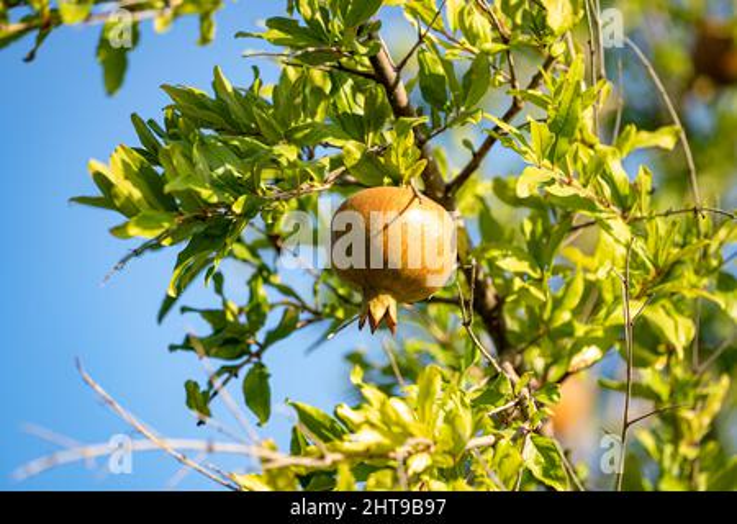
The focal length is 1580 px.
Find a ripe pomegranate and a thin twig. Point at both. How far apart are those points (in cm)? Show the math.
Ripe pomegranate: at (392, 249), depth ≈ 96.2 cm
Thin twig: at (629, 369), depth ≈ 99.0 cm
Offset in the image plane ≈ 16.7 cm
Depth offset = 99.0 - 96.2 = 2.8 cm
Distance = √(offset in the image plane² + depth offset²) = √(16.7² + 2.8²) = 16.9 cm
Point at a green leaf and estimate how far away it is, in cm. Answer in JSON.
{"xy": [117, 49], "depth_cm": 100.9}
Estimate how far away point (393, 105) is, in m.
1.096
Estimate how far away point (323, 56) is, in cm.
104.0
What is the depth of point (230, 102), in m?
1.010
